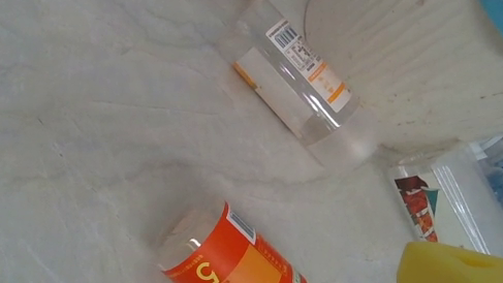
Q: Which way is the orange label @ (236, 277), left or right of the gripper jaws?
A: right
